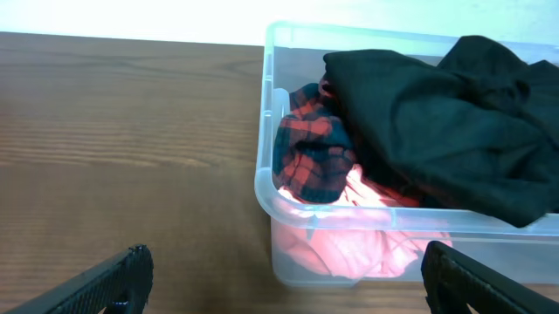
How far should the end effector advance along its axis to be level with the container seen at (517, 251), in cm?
14.5
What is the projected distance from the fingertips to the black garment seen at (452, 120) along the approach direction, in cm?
11.9
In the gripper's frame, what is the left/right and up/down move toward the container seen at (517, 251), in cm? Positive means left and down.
(-24.2, 14.1)
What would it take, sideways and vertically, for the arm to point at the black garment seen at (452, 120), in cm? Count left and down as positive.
(-12.1, -0.8)
